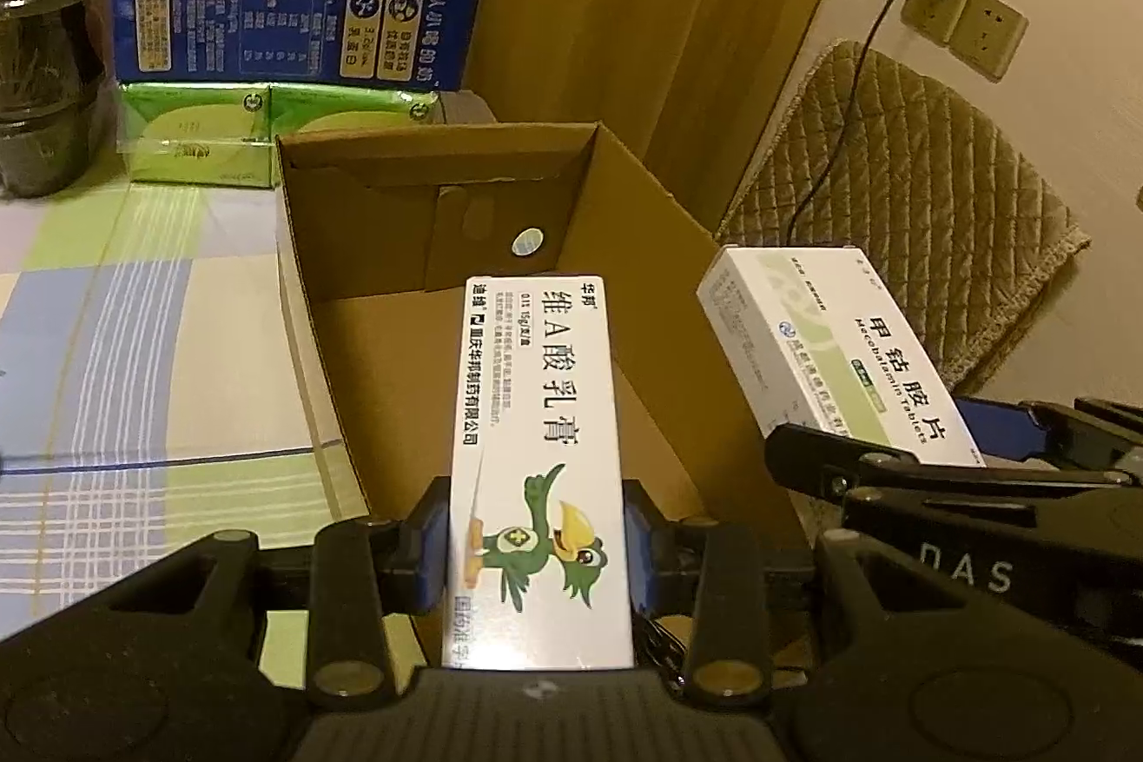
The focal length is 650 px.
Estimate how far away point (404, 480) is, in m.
0.346
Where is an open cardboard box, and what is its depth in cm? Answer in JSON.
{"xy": [666, 235], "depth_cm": 37.7}
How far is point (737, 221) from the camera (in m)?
0.878
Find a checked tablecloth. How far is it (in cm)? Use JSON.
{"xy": [119, 340], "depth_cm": 35.9}
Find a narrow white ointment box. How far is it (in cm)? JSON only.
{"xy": [538, 444], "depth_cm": 14.6}
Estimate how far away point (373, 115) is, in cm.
46.7
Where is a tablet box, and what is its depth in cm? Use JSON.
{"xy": [831, 340], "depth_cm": 20.2}
